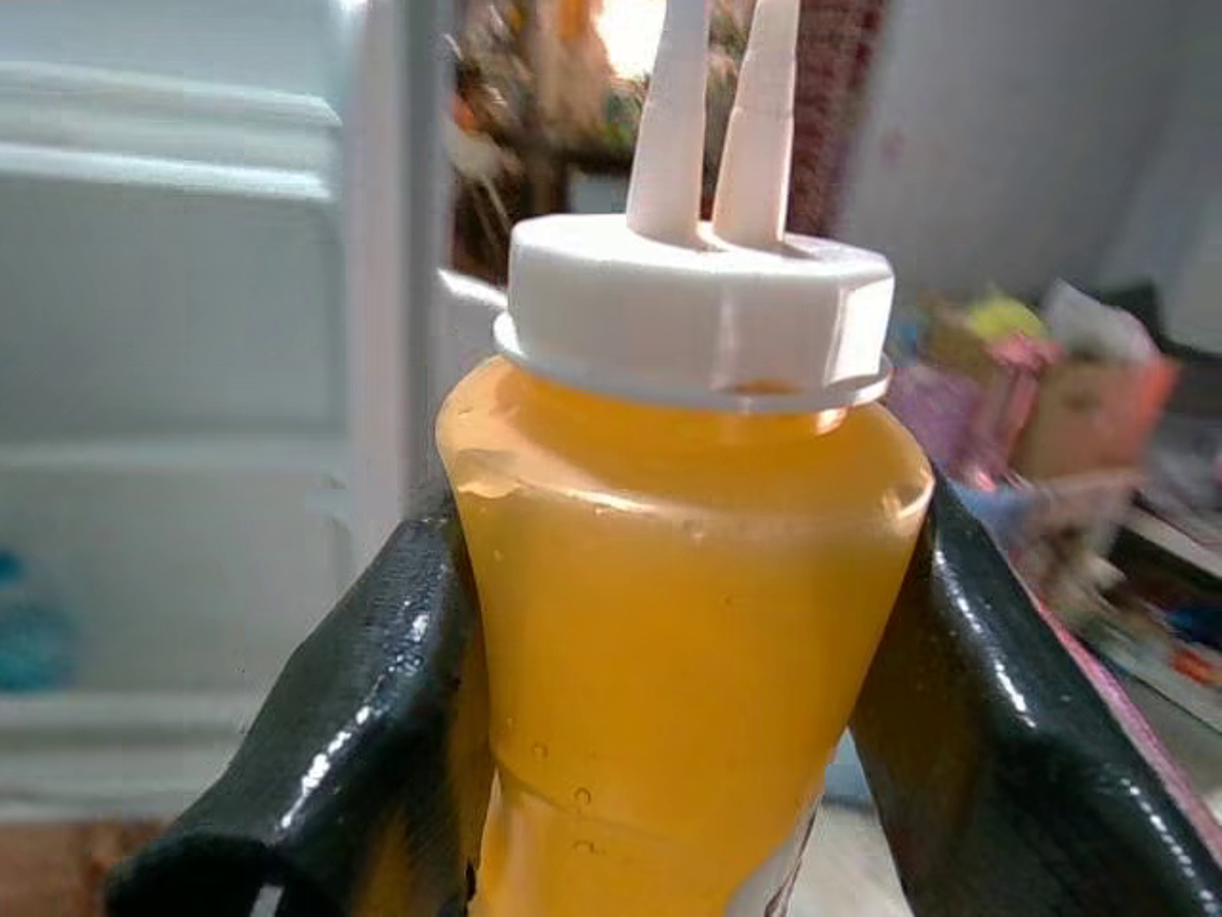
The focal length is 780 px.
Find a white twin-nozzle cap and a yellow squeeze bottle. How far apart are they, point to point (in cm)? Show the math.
White twin-nozzle cap: pixel (646, 304), depth ≈ 6.0 cm
Yellow squeeze bottle: pixel (694, 497), depth ≈ 6.1 cm
Offset across the image ≈ 1.5 cm
Depth offset = 6.1 − 6.0 = 0.1 cm
Distance = √(offset across the image² + depth offset²) = √(1.5² + 0.1²) = 1.5 cm
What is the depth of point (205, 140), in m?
0.499
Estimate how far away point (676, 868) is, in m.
0.079
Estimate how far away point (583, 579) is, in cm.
6.3
